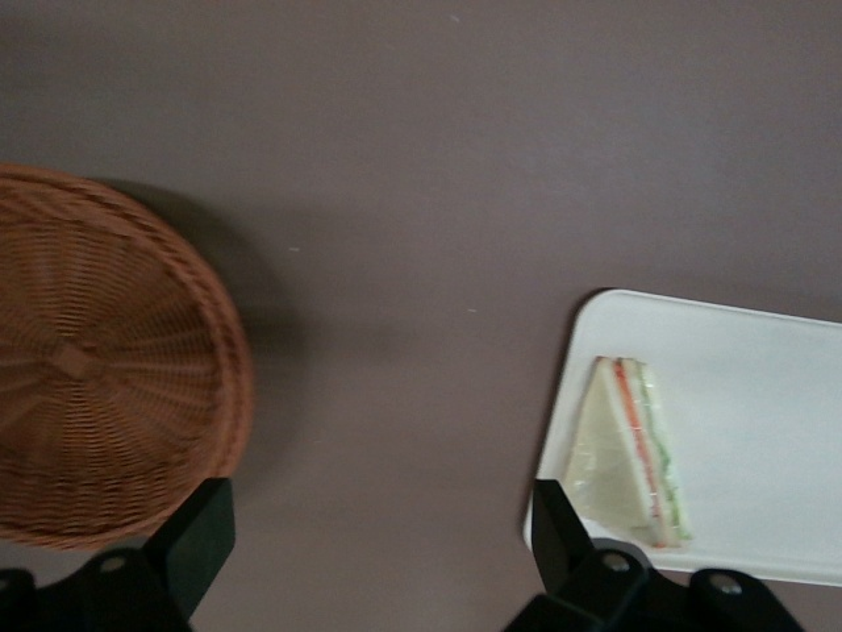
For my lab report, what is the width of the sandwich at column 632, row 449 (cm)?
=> approx. 9.1 centimetres
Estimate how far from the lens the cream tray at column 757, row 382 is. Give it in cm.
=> approx. 45.5 centimetres
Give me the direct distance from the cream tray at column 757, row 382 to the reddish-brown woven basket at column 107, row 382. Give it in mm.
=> approx. 554 millimetres
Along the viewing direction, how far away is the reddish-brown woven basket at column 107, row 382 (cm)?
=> approx. 40.5 centimetres
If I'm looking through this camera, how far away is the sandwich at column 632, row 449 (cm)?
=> approx. 41.2 centimetres
